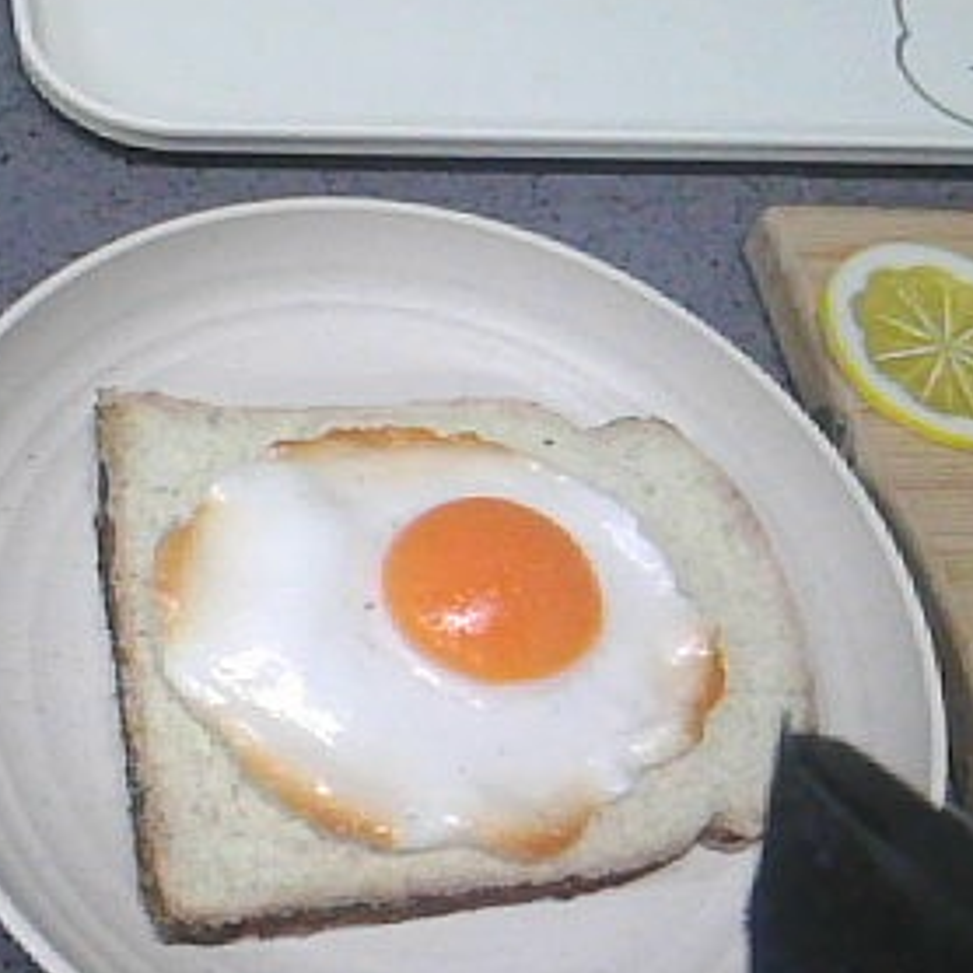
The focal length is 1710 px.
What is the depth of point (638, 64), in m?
0.46
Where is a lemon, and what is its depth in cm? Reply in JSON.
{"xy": [946, 348], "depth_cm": 39.8}
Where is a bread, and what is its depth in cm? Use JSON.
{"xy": [232, 862], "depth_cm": 28.6}
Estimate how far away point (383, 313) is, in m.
0.38
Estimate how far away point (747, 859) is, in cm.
32.3
